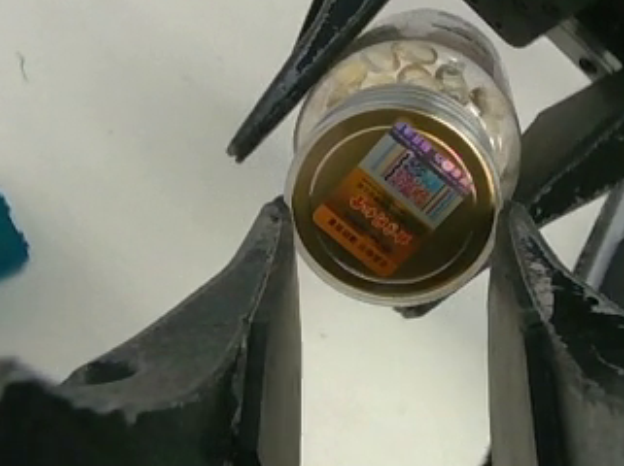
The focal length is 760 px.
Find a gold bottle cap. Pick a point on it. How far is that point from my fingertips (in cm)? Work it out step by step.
Where the fingertips would meet: pixel (400, 219), depth ≈ 14.9 cm
Gold bottle cap: pixel (393, 195), depth ≈ 13.4 cm
Ahead = object depth − fingertip depth = 13.4 − 14.9 = -1.5 cm
Right of the fingertips ≈ -0.1 cm
Down from the fingertips ≈ -0.6 cm
Distance = √(ahead² + right² + down²) = √((-1.5)² + (-0.1)² + (-0.6)²) = 1.6 cm
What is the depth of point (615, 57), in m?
0.20
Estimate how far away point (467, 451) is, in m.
0.39
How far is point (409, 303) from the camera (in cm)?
14.1
